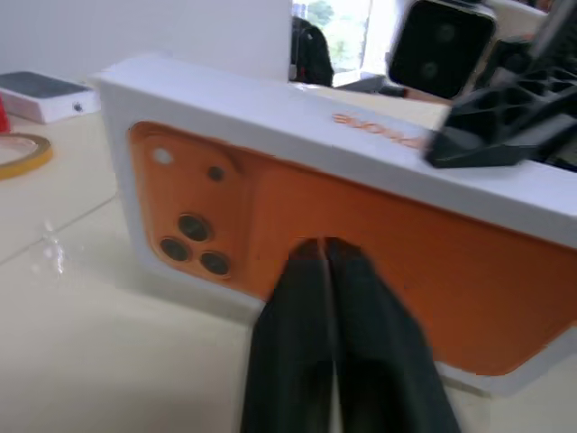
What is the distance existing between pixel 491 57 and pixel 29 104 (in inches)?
19.88

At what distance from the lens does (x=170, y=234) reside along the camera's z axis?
15.5 cm

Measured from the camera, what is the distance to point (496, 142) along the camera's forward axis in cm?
10.2

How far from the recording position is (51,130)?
43.2 centimetres

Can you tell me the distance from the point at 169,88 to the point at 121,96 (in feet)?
0.06

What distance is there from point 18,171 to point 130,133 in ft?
0.89

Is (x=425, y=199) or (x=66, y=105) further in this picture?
(x=66, y=105)

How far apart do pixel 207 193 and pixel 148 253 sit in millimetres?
57

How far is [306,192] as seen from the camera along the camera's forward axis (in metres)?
0.12

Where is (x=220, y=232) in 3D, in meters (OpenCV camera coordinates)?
(-0.028, 0.006, 0.146)

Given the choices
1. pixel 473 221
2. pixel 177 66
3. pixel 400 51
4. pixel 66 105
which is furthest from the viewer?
pixel 66 105

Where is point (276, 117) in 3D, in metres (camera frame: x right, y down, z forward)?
(-0.004, -0.032, 0.114)

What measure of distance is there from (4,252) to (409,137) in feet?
0.84

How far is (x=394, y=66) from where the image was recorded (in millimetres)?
187

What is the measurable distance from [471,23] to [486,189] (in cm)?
10.6

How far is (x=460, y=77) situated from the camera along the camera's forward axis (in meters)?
0.18

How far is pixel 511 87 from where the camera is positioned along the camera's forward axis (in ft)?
0.38

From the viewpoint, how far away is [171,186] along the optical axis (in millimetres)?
138

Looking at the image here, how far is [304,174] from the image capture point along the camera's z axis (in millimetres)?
116

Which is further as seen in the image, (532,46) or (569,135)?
(532,46)

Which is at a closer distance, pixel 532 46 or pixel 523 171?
pixel 523 171

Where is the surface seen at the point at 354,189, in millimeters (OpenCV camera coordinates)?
(21, -9, 113)

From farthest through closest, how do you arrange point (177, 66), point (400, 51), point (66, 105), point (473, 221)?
point (66, 105), point (400, 51), point (177, 66), point (473, 221)
